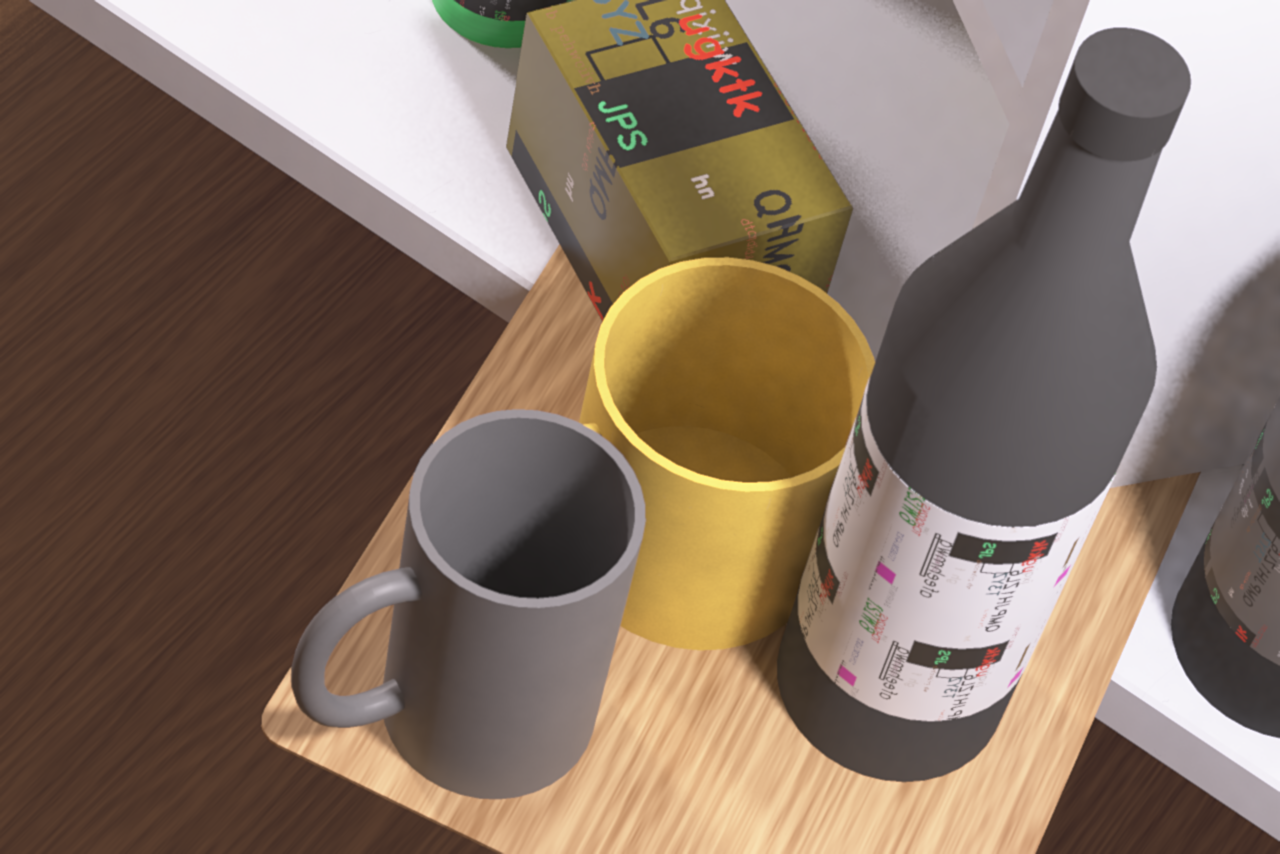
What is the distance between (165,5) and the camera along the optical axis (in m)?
1.157

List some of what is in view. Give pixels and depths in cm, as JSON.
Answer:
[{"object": "bottle", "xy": [986, 440], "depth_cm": 85.7}]

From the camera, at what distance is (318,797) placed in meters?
1.824

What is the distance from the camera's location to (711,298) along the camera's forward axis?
1.013 meters

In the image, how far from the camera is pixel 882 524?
0.911 metres

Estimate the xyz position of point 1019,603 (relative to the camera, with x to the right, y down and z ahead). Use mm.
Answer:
(112, 52, 926)

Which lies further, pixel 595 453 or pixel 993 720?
pixel 993 720

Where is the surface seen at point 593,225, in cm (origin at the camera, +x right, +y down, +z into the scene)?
(-1.6, -6.9, 107.8)

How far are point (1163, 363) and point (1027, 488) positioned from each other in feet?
0.567

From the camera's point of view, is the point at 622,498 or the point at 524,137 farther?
the point at 524,137

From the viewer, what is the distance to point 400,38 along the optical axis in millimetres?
1163

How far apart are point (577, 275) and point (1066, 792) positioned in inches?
34.65

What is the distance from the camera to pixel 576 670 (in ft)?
3.058

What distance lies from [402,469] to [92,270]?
246 millimetres

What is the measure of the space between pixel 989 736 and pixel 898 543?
0.128m

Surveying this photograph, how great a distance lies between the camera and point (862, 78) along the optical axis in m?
1.159

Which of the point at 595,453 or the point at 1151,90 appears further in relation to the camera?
the point at 595,453

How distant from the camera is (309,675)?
3.026 feet
